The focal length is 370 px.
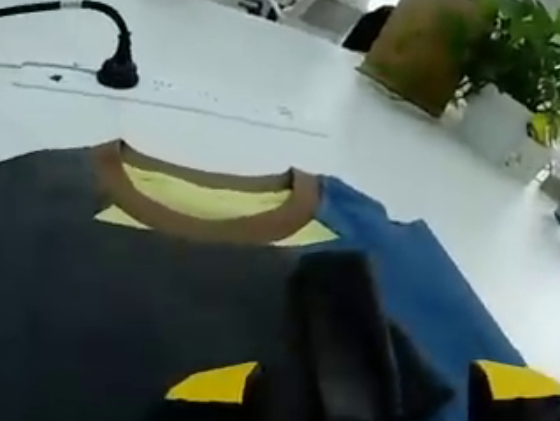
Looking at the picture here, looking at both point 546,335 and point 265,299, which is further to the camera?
point 546,335

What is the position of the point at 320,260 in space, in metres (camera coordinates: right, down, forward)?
(0.019, 0.024, 0.174)

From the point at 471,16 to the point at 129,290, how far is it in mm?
752

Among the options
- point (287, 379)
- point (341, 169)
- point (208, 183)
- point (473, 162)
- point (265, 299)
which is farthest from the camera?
point (473, 162)

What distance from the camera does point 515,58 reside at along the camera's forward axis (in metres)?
0.510

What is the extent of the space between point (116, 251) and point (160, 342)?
0.047 m

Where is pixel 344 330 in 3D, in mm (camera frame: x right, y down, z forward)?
(25, 49, 144)

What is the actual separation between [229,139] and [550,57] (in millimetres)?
585

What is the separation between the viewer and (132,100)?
0.852 ft

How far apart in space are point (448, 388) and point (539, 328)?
144 mm

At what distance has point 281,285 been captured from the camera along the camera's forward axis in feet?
0.558

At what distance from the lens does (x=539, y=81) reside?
502mm

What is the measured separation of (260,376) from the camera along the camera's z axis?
10.9 cm

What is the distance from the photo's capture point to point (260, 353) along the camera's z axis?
13.6 centimetres

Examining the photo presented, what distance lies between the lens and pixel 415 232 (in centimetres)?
24.8

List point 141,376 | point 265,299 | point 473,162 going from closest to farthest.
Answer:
point 141,376
point 265,299
point 473,162

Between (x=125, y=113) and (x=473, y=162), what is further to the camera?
(x=473, y=162)

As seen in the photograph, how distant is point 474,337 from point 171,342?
159 millimetres

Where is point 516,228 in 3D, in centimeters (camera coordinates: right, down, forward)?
(28.4, 2.4, 38.0)

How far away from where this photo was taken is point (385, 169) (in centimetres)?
34.7

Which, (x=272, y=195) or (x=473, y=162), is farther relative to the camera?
(x=473, y=162)

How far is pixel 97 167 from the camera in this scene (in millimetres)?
183

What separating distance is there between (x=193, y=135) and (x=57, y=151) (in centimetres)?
10.3
